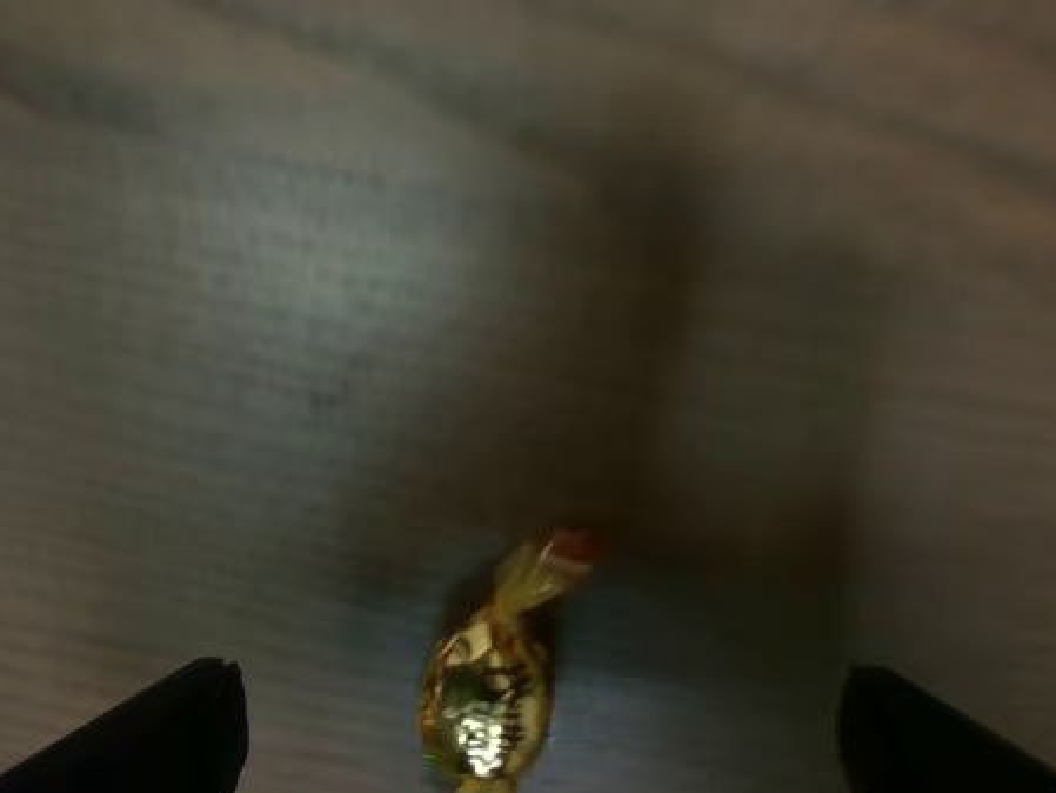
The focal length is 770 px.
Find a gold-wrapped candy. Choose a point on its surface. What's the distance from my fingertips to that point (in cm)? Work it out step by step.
Where the fingertips would meet: at (553, 668), depth ≈ 9.9 cm
Gold-wrapped candy: at (485, 695), depth ≈ 11.5 cm
Ahead = object depth - fingertip depth = 11.5 - 9.9 = 1.6 cm
Right of the fingertips ≈ -1.0 cm
Down from the fingertips ≈ 0.9 cm
Distance = √(ahead² + right² + down²) = √(1.6² + (-1.0)² + 0.9²) = 2.1 cm
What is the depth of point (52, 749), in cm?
6.9
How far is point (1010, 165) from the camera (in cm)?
11.3
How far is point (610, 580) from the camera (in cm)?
12.5
